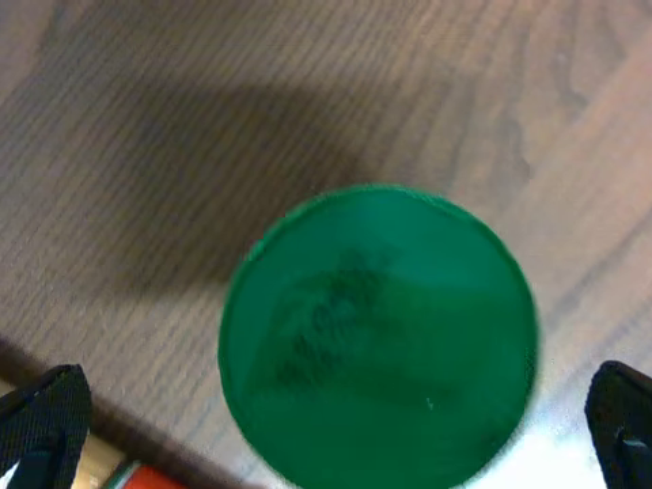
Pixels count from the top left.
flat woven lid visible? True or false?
false
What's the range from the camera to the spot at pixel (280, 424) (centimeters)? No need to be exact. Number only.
9
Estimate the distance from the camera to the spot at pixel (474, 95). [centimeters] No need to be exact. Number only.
17
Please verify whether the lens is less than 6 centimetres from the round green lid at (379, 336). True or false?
false
